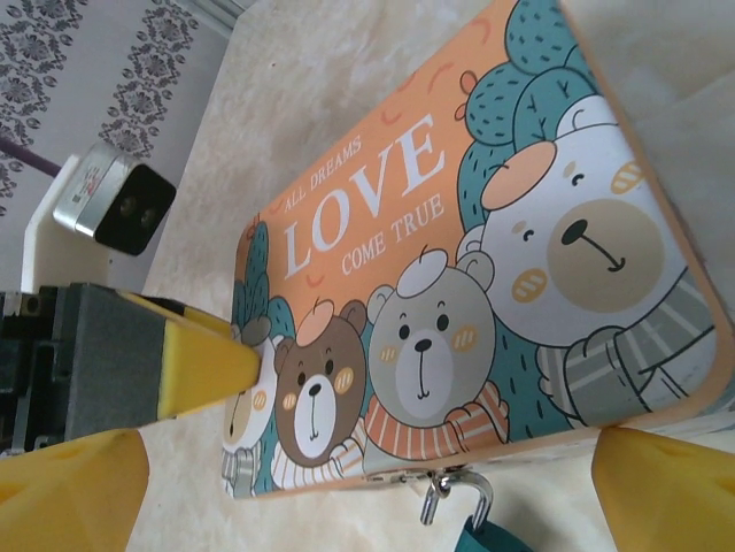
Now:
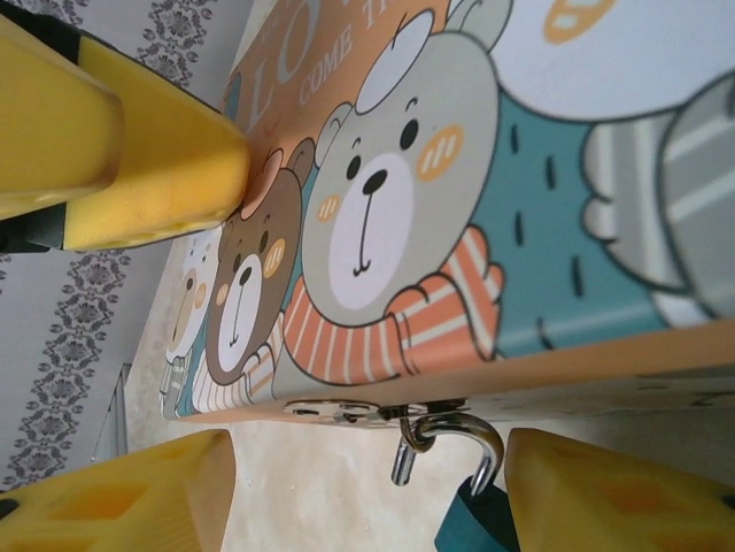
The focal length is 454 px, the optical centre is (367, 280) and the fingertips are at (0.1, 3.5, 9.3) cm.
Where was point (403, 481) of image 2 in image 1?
[429, 521]
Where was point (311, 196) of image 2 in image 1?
[371, 342]
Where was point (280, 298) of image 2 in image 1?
[357, 408]
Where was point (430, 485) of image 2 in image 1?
[435, 529]
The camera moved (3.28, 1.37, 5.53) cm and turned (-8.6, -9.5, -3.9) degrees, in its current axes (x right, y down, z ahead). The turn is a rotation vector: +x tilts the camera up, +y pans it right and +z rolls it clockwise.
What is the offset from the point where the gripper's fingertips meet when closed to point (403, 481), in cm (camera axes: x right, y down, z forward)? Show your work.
Match in image 1: (429, 521)
Lens distortion: small
With the camera's turn undone = (429, 521) rotated by (8.6, 9.5, 3.9) degrees = (487, 452)
Shift in x = 487 - 403 = 84 px
Pixels from centre = 487 - 367 = 120 px
Depth = (focal length * move right - pixels from centre * move ahead) / shift = (454 * 3.28 - 120 * 5.53) / 84 = (1489.12 - 663.6) / 84 = 825.52 / 84 = 9.8 cm
Right of the camera = (x - centre x) * depth / focal length = (403 - 367) * 9.8 / 454 = 0.8 cm
Down from the camera = (y - centre y) * depth / focal length = (481 - 280) * 9.8 / 454 = 4.3 cm
From the fingertips = (right, down, depth) - fingertips = (0.8, 4.3, 9.8) - (0.1, 3.5, 9.3) = (0.7, 0.8, 0.5) cm
Between the fingers? yes
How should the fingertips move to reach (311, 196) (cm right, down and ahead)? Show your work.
Match in image 1: (371, 342)
Lens distortion: small
With the camera's turn undone = (371, 342) rotated by (8.6, 9.5, 3.9) degrees = (445, 276)
Shift in x = 445 - 311 = 134 px
Pixels from centre = 445 - 367 = 78 px
Depth = (focal length * move right - pixels from centre * move ahead) / shift = (454 * 3.28 - 78 * 5.53) / 134 = (1489.12 - 431.34) / 134 = 1057.78 / 134 = 7.9 cm
Right of the camera = (x - centre x) * depth / focal length = (311 - 367) * 7.9 / 454 = -1.0 cm
Down from the camera = (y - centre y) * depth / focal length = (196 - 280) * 7.9 / 454 = -1.5 cm
From the fingertips = (right, down, depth) - fingertips = (-1.0, -1.5, 7.9) - (0.1, 3.5, 9.3) = (-1.1, -5.0, -1.4) cm
Between the fingers? no
